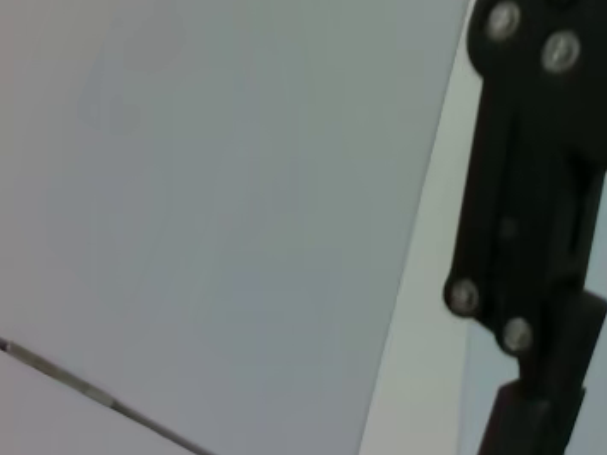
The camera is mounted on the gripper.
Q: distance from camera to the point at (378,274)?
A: About 501mm
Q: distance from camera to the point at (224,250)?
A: About 440mm
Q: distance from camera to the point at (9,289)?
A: About 374mm
